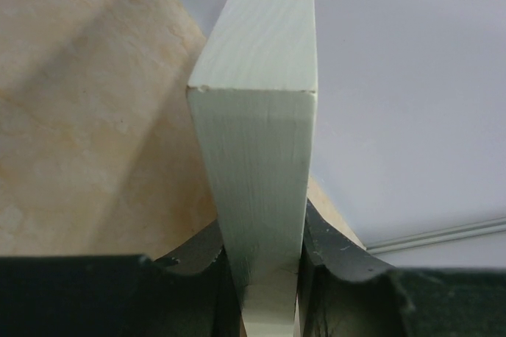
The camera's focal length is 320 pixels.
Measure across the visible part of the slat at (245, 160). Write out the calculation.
Real size ~ 2.1 cm
Edges: (204, 160), (309, 160)
Size in the image = 309 - 204 = 105 px
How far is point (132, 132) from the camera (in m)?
0.323
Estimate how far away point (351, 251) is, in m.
0.082
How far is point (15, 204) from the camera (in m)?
0.215
